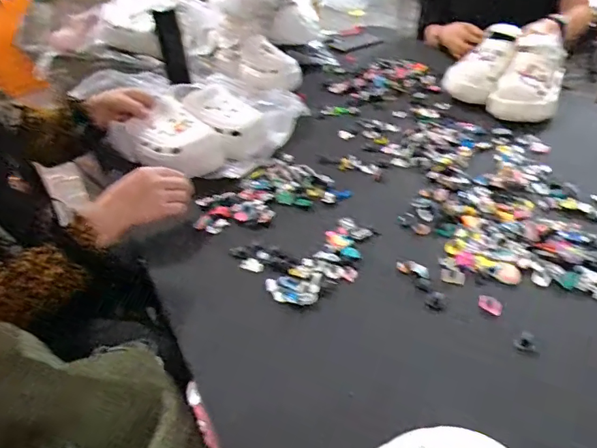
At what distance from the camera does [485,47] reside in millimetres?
1045

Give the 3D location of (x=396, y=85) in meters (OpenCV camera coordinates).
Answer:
(0.234, -0.329, 1.110)

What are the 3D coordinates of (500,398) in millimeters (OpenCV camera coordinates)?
(222, 190, 503)

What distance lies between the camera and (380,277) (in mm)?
620

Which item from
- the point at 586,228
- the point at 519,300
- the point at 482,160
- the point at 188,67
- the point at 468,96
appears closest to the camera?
the point at 519,300

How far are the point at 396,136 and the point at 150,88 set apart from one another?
62.7 cm

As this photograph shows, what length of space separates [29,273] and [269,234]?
1.061ft

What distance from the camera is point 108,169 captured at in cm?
98.4

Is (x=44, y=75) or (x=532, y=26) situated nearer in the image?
(x=532, y=26)

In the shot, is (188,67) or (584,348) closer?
(584,348)

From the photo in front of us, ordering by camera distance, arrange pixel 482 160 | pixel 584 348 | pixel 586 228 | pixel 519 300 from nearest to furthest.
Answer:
1. pixel 584 348
2. pixel 519 300
3. pixel 586 228
4. pixel 482 160

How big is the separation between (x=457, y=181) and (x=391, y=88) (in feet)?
1.332

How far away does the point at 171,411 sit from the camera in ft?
1.772

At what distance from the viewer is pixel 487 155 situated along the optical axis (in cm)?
83.9

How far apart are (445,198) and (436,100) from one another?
16.90 inches

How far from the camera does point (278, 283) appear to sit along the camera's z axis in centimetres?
62.7

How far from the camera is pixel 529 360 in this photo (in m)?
0.512

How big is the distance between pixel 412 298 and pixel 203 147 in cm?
46.2

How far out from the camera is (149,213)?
2.292ft

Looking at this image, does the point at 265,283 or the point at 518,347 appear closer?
the point at 518,347

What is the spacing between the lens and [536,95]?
90.0cm

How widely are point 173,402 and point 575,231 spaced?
1.917ft

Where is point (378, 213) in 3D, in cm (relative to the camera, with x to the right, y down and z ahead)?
(12.6, -1.6, 73.3)
